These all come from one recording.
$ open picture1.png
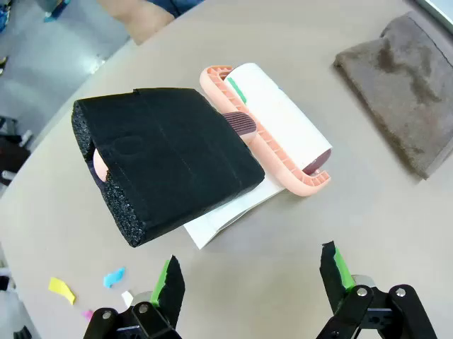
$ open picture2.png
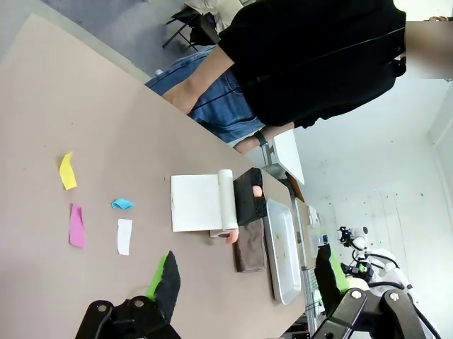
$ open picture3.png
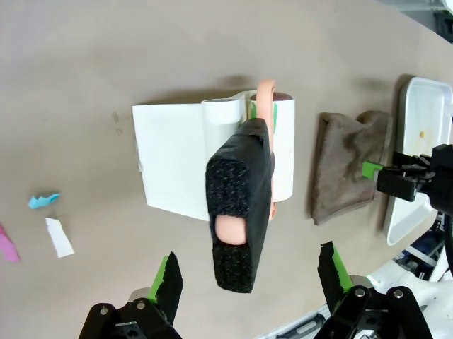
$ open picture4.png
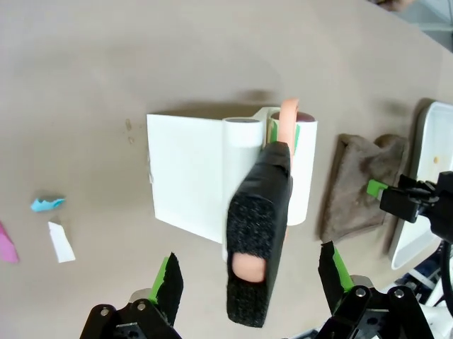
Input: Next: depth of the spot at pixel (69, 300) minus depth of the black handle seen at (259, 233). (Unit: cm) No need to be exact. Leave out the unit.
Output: 14
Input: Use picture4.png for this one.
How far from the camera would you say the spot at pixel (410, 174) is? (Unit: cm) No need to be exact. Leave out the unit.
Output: 39
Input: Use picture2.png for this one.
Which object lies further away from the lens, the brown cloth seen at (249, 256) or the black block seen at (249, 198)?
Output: brown cloth
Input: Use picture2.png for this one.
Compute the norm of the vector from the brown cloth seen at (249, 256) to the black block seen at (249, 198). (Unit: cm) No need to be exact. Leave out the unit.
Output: 29
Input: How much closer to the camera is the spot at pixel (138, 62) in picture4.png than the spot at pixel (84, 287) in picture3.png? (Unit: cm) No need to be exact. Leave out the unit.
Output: 6
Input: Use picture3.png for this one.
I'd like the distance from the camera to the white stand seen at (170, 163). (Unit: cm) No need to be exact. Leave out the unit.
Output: 22
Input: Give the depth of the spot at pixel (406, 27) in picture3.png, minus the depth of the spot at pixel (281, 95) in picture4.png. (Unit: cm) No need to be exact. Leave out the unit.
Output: 9
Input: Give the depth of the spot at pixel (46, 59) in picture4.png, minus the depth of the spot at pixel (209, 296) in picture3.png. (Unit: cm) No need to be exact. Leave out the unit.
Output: -17
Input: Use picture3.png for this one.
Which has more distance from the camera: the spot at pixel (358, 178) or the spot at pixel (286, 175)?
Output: spot at pixel (358, 178)
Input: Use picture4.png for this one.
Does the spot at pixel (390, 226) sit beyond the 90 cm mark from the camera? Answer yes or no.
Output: No
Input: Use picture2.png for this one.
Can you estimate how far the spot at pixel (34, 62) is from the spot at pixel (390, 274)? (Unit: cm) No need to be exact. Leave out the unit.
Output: 129
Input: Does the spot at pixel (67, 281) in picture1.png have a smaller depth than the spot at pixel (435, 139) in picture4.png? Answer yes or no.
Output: Yes
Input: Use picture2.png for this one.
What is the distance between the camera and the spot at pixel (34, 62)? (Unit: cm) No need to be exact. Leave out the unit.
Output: 25
